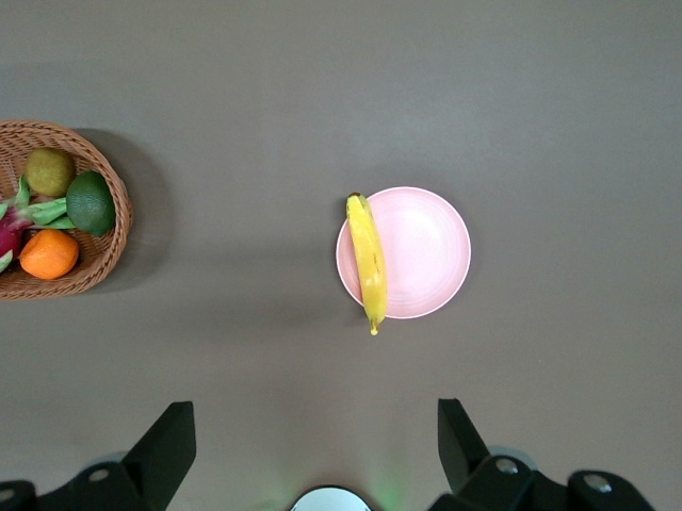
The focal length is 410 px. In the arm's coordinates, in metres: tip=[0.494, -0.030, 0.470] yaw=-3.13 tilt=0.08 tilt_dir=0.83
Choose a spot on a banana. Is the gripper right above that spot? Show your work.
Banana: at (368, 249)
Where the gripper would land: (349, 245)
Error right in the picture ≈ 0.027 m
Error up in the picture ≈ 0.000 m
Picture right, in the arm's axes = (cos(yaw), sin(yaw)) = (cos(-3.13), sin(-3.13)) = (-1.000, -0.012)
Picture up, in the arm's axes = (-sin(yaw), cos(yaw)) = (0.012, -1.000)
Move = error right × picture right + error up × picture up = 0.027 × (-1.000, -0.012) + 0.000 × (0.012, -1.000) = (-0.027, 0.000) m
Target = tip + move = (0.494, -0.030) + (-0.027, 0.000) = (0.467, -0.030) m
Distance to move = √((-0.027)² + 0.000²) = 0.027 m
Lined up (within 0.02 m)? 0.027 ≥ 0.02, so no
